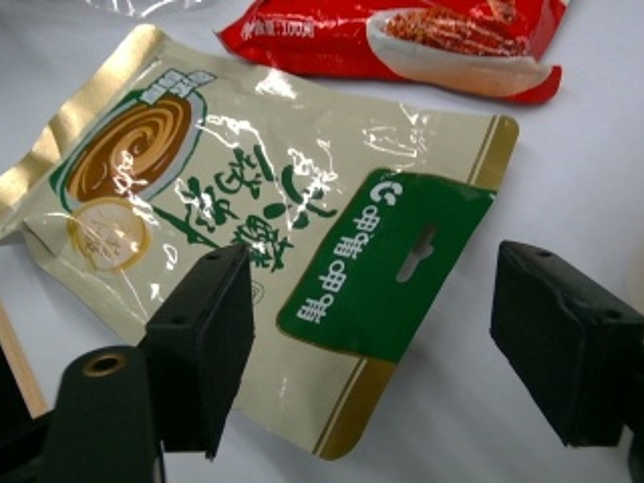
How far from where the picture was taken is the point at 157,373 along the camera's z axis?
68mm

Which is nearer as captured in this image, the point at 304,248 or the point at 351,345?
the point at 351,345

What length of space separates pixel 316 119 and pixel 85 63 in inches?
5.53

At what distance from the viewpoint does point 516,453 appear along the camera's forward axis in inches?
4.64

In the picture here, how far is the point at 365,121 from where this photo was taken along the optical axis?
17.8 cm

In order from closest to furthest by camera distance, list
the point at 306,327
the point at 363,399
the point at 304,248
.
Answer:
the point at 363,399, the point at 306,327, the point at 304,248

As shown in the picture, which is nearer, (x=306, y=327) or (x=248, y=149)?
(x=306, y=327)

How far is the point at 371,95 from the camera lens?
0.189 meters

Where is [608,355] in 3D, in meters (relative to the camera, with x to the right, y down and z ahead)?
(0.044, 0.018, 0.065)

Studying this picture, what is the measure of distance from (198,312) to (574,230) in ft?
0.422

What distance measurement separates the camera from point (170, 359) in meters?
0.067

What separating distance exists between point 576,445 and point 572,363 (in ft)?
0.048

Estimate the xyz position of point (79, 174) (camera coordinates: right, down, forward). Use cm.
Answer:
(-9.1, -2.5, 16.6)

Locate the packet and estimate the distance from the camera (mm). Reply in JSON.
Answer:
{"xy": [385, 264], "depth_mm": 134}

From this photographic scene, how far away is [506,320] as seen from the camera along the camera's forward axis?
0.092 metres

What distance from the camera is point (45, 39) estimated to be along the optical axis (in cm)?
25.2

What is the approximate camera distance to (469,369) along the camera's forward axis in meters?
0.130

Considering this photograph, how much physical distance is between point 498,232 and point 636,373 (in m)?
0.087
